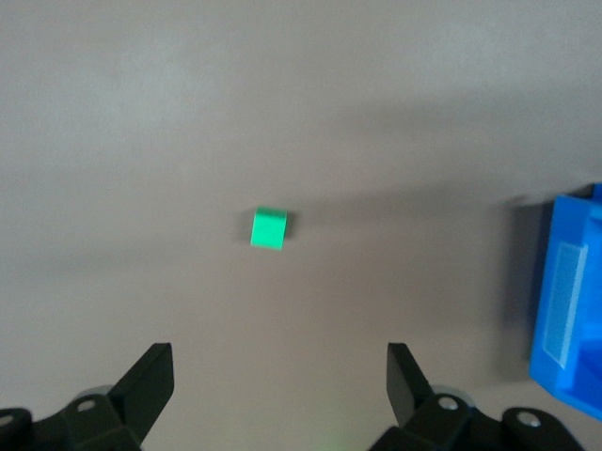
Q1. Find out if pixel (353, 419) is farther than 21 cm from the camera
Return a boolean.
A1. True

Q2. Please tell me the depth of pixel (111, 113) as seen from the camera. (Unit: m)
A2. Approx. 0.374 m

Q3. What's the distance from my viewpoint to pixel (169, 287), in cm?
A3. Approx. 44.1 cm

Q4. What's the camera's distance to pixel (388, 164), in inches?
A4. Approx. 15.6 in

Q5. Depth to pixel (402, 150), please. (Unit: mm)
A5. Approx. 391 mm

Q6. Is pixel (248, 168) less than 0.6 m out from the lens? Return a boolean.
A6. True

